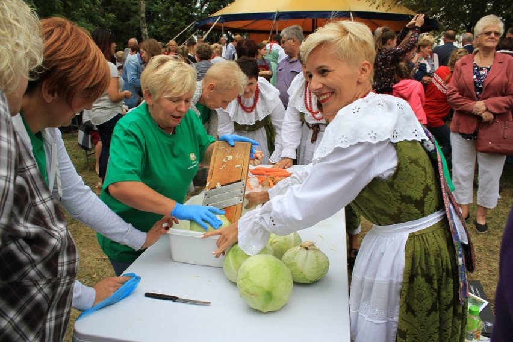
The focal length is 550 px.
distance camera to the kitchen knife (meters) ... 1.82
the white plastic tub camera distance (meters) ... 2.02
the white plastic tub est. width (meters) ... 0.31
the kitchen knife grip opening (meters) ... 0.02
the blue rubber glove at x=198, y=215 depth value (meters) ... 2.04
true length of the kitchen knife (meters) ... 0.22
